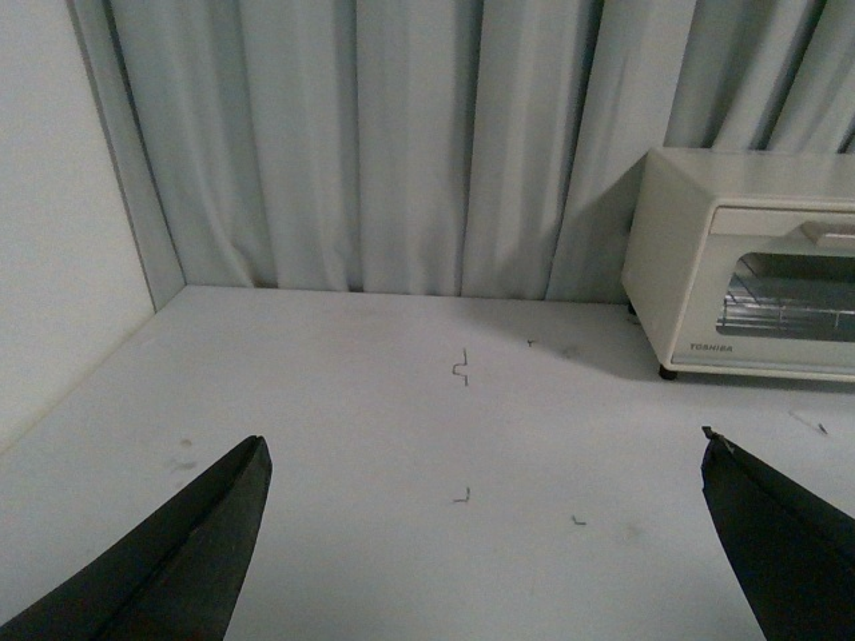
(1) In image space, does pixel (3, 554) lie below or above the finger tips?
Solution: In the photo, pixel (3, 554) is below the finger tips.
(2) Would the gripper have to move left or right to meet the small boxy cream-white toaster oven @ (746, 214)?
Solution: Right!
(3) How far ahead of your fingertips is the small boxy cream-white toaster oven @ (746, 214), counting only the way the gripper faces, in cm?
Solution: 34.5 centimeters from the fingertips.
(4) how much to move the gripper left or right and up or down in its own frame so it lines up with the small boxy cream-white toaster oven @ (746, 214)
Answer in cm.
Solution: Move the gripper 25.4 centimeters right and 6.7 centimeters down.
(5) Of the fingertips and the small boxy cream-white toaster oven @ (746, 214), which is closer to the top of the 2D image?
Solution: The small boxy cream-white toaster oven @ (746, 214) is closer to the top edge than the fingertips.
